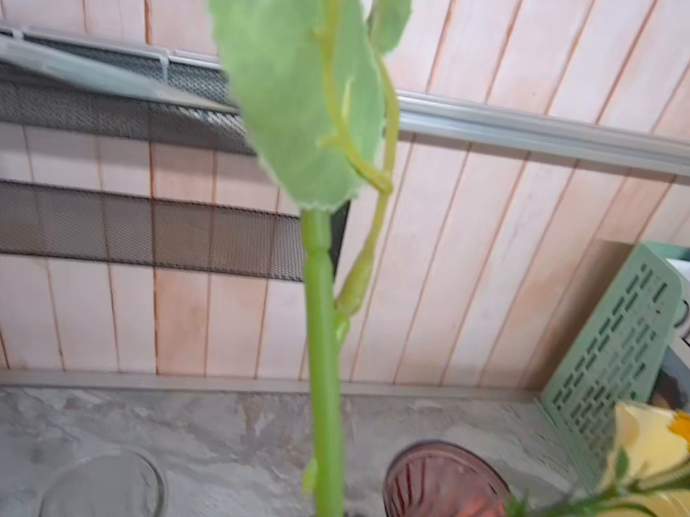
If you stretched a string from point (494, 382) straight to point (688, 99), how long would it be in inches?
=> 17.1
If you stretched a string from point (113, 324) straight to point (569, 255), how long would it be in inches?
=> 23.7
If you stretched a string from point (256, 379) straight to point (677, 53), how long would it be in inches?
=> 23.8
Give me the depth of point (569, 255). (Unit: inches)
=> 25.0
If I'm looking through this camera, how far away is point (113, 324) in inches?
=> 22.4
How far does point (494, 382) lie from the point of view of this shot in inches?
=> 29.2
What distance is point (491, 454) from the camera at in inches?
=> 23.9
